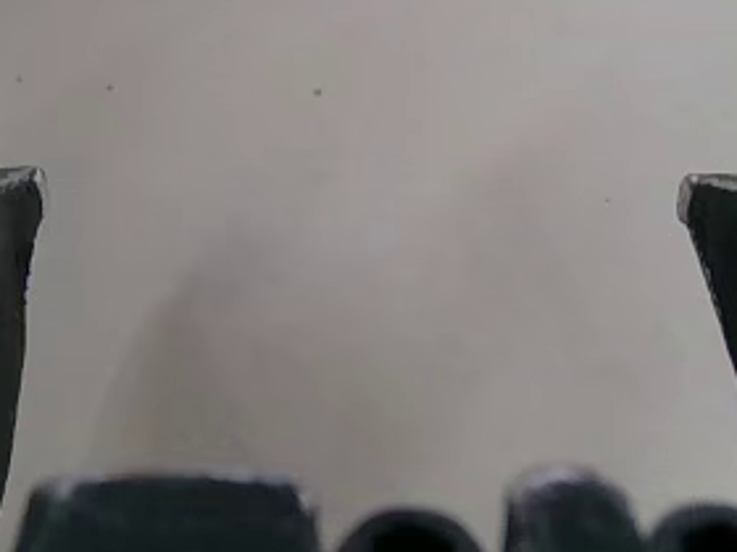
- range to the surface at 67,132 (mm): 143
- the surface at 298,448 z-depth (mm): 122
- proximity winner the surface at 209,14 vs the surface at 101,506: surface at 101,506
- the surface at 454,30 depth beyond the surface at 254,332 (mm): 35
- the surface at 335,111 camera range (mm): 152
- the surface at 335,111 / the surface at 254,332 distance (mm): 39
